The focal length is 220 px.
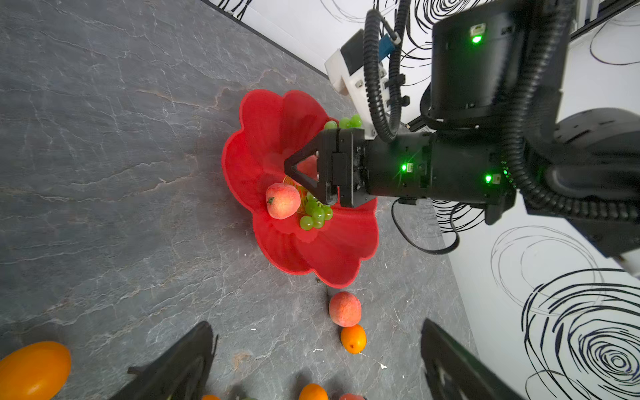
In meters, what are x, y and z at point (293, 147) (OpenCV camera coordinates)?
(-0.037, -0.079, 0.346)

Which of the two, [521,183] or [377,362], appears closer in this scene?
[521,183]

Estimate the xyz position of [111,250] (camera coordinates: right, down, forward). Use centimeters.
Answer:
(-16.4, 3.6, 17.8)

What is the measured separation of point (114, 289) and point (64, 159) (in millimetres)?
104

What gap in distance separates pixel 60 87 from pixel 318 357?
0.354 m

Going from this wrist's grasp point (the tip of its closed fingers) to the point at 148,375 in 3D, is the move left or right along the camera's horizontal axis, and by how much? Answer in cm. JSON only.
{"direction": "left", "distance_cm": 4.9}

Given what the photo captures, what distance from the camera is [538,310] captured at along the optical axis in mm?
553

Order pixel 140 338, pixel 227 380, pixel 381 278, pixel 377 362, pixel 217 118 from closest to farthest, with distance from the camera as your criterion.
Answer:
1. pixel 140 338
2. pixel 227 380
3. pixel 217 118
4. pixel 377 362
5. pixel 381 278

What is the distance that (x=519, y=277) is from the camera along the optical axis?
582 mm

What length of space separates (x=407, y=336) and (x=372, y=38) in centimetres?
43.3

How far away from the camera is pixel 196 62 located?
282mm

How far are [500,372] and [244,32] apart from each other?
94.3 cm

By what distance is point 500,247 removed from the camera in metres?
0.614

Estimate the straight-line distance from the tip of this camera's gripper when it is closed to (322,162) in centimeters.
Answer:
14.7

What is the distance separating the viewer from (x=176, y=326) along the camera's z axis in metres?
0.191

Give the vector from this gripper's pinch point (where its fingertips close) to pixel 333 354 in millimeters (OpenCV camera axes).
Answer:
(21, 133, 193)

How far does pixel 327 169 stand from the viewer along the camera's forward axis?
0.211m

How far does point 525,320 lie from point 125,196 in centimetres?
84.2

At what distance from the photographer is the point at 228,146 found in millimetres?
219

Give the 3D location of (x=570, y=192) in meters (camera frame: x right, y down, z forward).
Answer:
(0.142, -0.005, 0.126)

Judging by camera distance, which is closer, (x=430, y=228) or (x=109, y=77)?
(x=109, y=77)

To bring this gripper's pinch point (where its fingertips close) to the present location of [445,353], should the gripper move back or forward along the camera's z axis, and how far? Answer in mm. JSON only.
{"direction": "back", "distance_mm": 20}

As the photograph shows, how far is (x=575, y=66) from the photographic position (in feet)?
1.756

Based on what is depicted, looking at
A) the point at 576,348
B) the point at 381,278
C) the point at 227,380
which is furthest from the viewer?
the point at 576,348

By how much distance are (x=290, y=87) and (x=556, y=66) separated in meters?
0.344

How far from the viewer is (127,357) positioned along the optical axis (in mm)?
167

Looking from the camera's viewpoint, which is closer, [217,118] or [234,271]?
[234,271]
